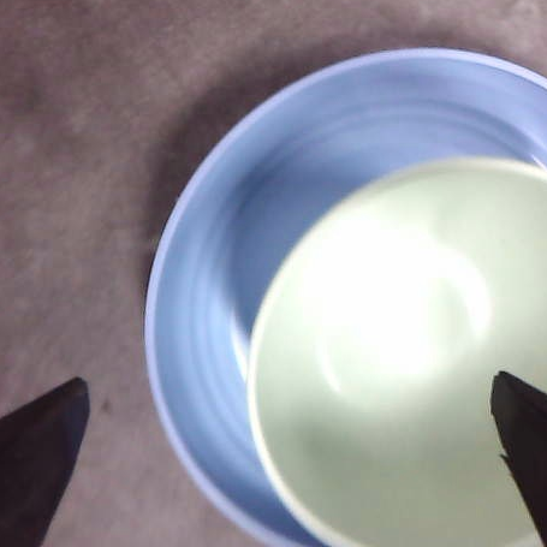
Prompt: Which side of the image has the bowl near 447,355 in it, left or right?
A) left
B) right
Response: B

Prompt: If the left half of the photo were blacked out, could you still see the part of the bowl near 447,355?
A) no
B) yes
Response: B

